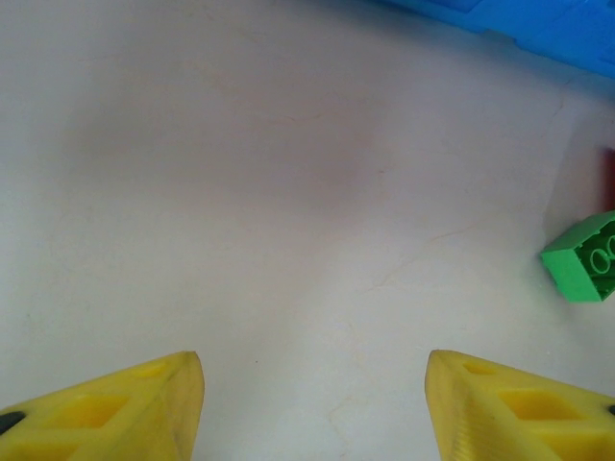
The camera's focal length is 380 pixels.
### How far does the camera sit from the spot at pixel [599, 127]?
24.9 centimeters

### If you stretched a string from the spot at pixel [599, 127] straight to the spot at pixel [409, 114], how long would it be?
14.4 centimeters

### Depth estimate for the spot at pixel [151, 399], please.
6.8 centimeters

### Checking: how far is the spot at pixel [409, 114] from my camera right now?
20.8 centimeters

